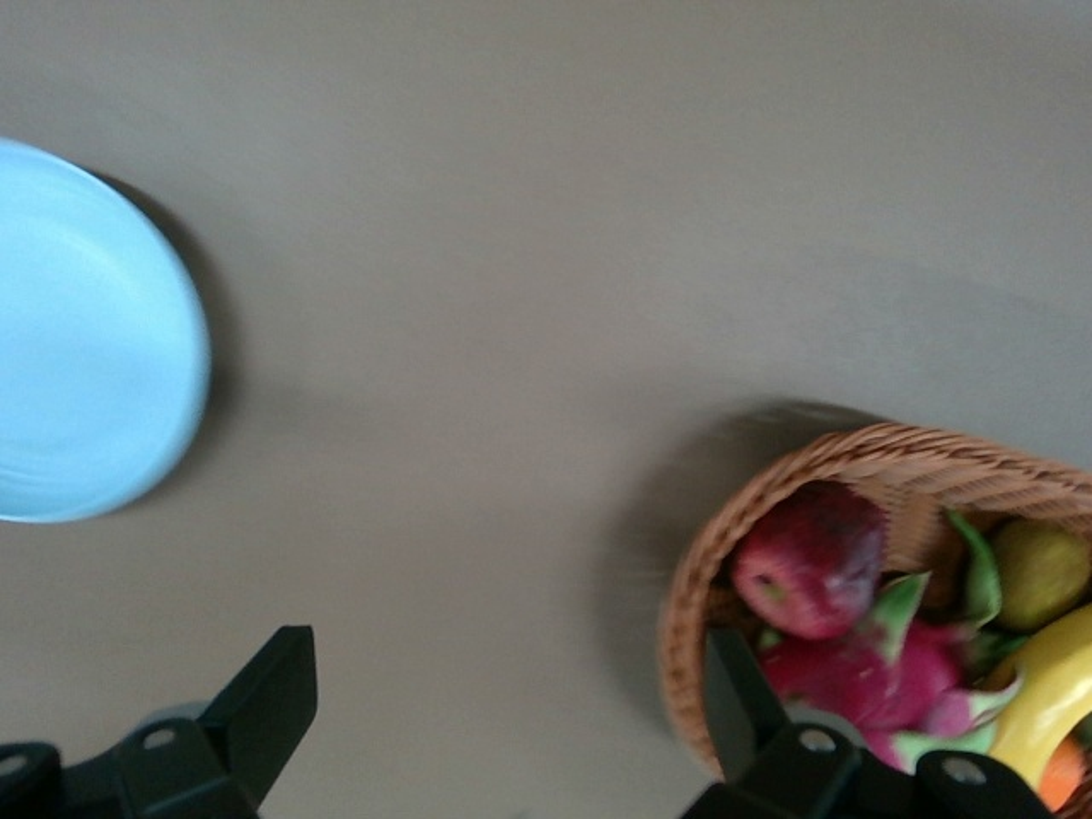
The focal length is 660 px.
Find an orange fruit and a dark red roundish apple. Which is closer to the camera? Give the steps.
Orange fruit: at (1062, 777), depth: about 38.2 cm
Dark red roundish apple: at (806, 560), depth: about 33.3 cm
Depths: 33.3 < 38.2
Answer: dark red roundish apple
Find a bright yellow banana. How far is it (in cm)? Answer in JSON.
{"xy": [1053, 703], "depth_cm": 35.5}
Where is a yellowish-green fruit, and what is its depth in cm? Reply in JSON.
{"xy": [1041, 572], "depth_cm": 37.6}
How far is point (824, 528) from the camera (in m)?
0.335
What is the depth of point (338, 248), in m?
0.366
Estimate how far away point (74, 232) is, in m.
0.350
